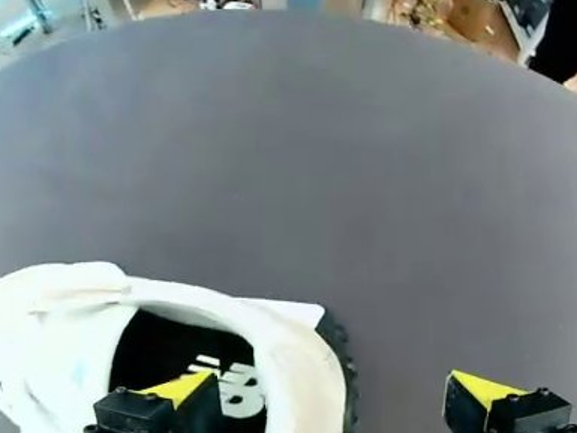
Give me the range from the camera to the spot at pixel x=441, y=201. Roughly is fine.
Somewhere near 22cm.
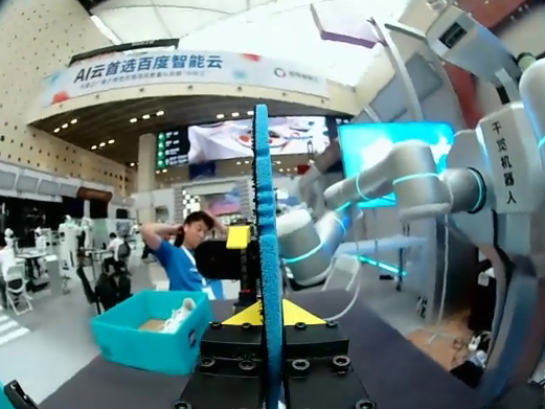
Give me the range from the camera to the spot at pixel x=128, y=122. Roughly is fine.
Somewhere near 570cm.
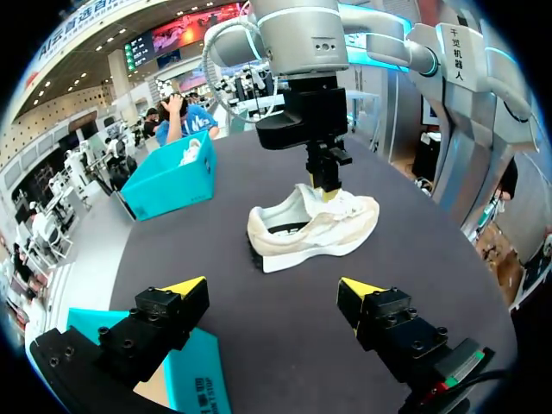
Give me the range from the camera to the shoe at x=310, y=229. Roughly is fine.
Somewhere near 29cm.
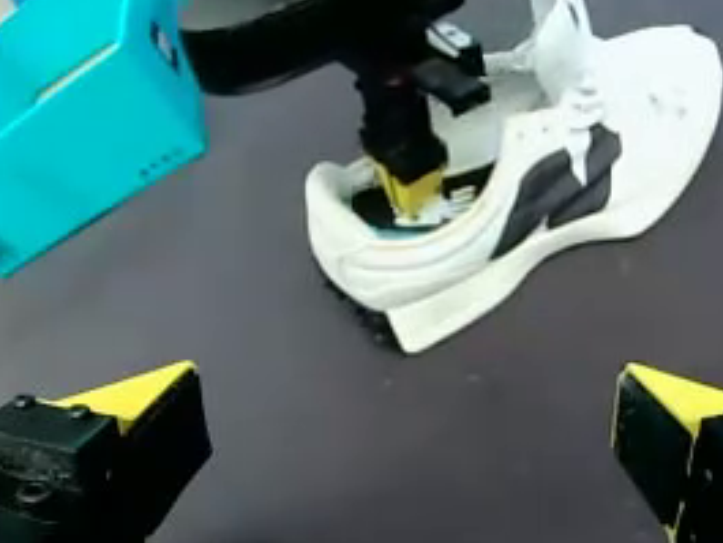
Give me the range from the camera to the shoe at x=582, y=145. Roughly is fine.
Somewhere near 29cm.
